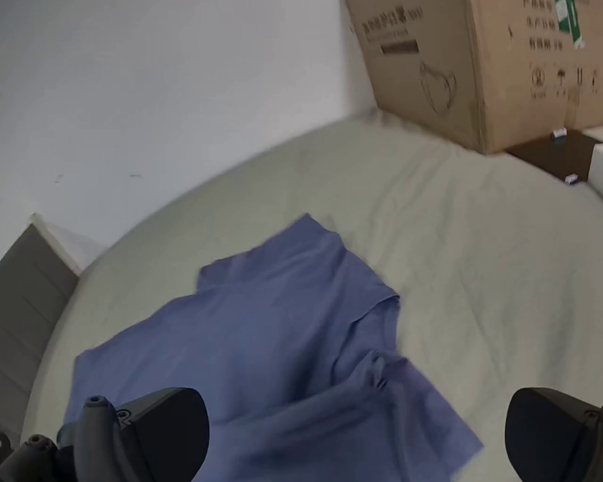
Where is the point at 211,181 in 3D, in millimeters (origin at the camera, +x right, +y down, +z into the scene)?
(-320, -210, 912)

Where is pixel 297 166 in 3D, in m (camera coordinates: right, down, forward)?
(-0.014, -0.185, 0.661)

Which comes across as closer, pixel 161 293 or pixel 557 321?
pixel 557 321

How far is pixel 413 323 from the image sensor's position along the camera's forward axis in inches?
9.22

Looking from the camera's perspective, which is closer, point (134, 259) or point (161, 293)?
point (161, 293)

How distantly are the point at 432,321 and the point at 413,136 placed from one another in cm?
49.1

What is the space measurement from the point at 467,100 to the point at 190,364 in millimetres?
621

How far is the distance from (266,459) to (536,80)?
2.290 feet

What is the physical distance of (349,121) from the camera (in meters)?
0.84

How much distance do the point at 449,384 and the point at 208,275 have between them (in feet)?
1.29

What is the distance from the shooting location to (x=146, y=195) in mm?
964

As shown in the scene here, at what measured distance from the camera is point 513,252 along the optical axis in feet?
0.78

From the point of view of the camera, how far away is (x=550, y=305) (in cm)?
17.4

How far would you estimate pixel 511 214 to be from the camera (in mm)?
279

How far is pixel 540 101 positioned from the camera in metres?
0.34

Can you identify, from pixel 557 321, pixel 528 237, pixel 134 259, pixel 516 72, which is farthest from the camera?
pixel 134 259

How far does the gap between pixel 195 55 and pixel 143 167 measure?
439 mm

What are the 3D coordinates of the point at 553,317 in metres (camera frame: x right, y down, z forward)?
(0.232, 0.068, 0.165)

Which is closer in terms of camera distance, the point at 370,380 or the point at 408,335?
the point at 370,380

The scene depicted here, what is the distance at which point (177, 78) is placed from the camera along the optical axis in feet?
2.48

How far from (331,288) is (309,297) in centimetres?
2.9

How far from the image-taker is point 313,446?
0.18 metres

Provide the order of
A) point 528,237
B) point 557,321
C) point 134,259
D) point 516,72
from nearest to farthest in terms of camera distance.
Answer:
1. point 557,321
2. point 528,237
3. point 516,72
4. point 134,259
